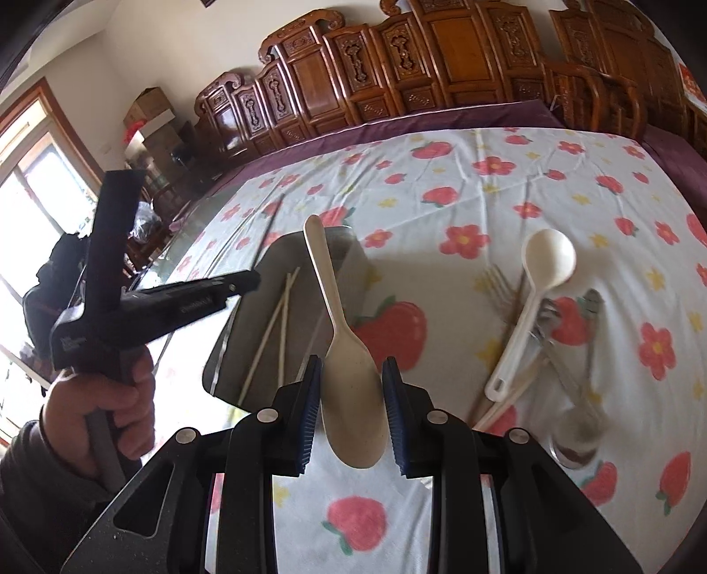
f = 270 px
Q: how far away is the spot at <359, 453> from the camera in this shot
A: 10.9 cm.
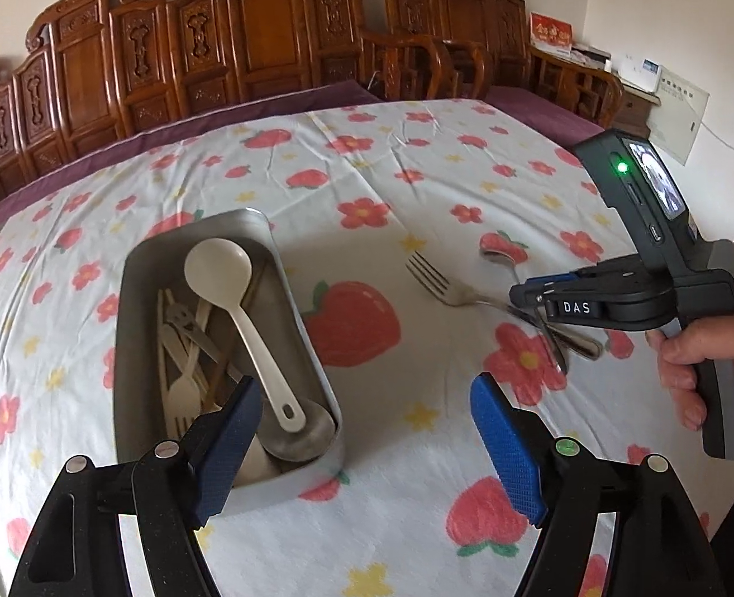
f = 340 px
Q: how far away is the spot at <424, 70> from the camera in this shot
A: 75.8 cm.
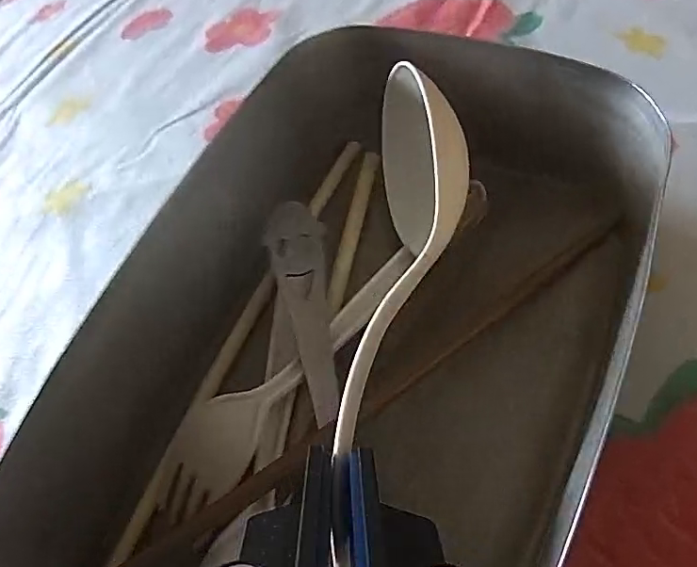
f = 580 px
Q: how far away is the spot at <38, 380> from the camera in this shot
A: 19.3 cm.
